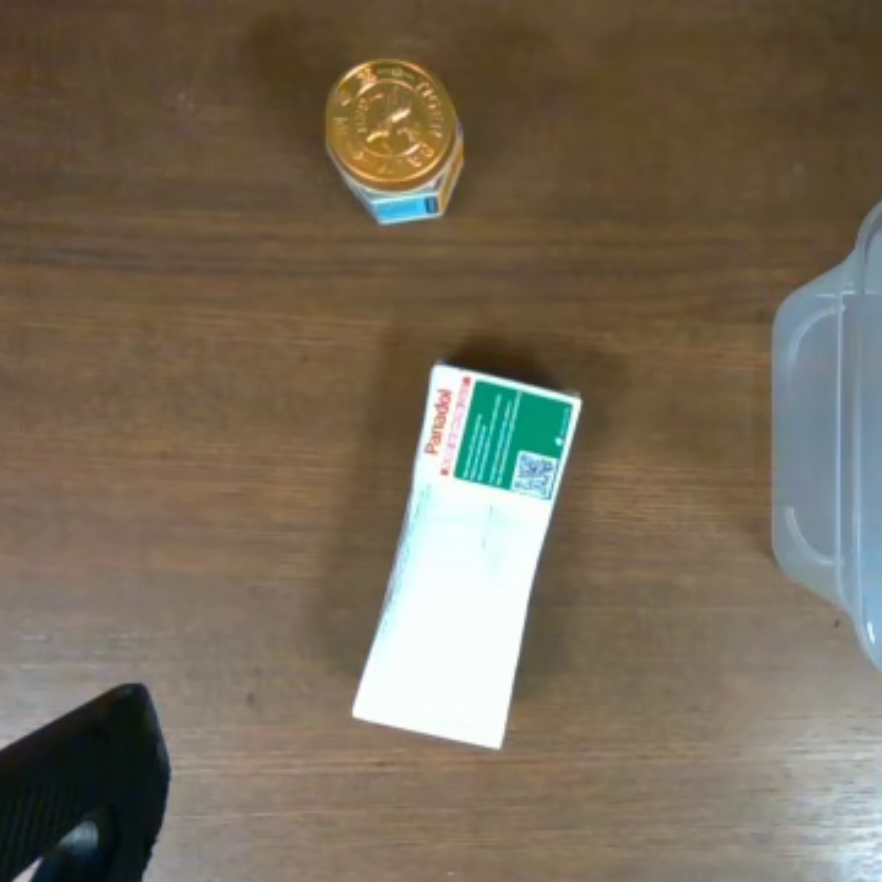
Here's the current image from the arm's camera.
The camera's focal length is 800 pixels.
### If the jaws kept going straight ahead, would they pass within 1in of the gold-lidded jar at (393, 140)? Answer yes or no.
No

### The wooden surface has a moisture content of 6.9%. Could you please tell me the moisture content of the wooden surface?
The moisture content of the wooden surface is 6.9%.

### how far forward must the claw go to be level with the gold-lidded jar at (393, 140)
7.3in

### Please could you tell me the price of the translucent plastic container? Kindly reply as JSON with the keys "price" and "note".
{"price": null, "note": "The price can't be told from the photo."}

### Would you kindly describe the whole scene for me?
A wooden surface is seen from above, with a mostly white box in the middle and a small jar with a shiny gold lid beyond it. A translucent plastic container is partly visible at the right edge, and a black gripper part shows in the lower left corner.

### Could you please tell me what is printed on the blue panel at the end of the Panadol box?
The panel is green, not blue; it has white text and a QR code.

